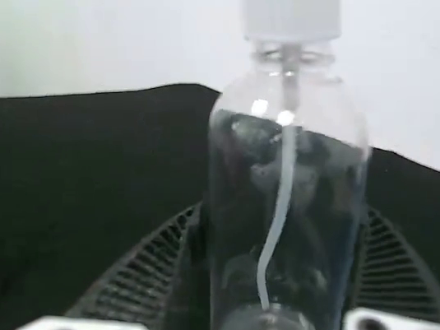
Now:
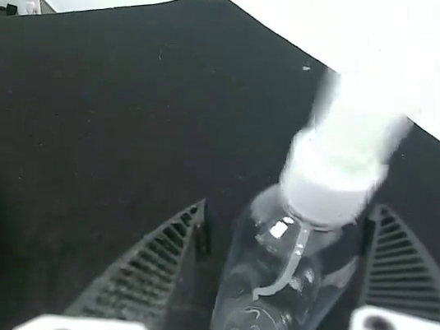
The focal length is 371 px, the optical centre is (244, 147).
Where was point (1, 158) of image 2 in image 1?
out of view
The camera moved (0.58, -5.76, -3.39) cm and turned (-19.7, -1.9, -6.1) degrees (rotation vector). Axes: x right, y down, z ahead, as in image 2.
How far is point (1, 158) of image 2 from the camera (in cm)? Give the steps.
Same point in image 1: out of view, so can't triangulate
Depth ≈ 21.5 cm
